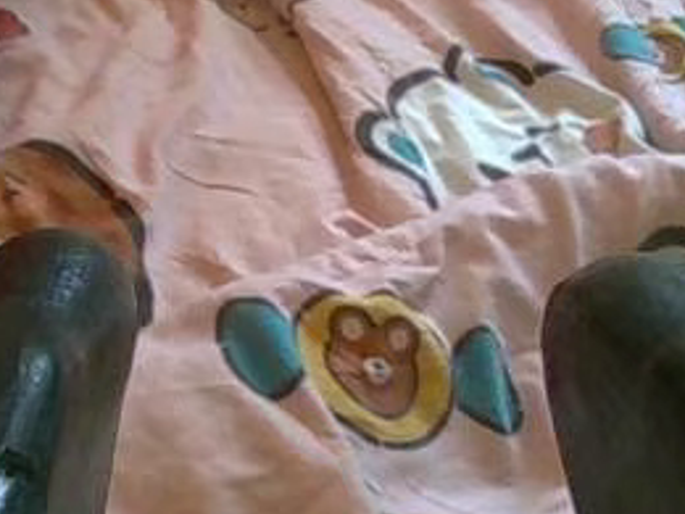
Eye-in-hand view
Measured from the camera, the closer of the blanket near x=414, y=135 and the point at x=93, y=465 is the point at x=93, y=465.
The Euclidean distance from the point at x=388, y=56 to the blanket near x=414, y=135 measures 7.8 centimetres.
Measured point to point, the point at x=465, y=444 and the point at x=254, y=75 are 29.8 centimetres apart.
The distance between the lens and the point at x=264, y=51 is 67.0 centimetres.
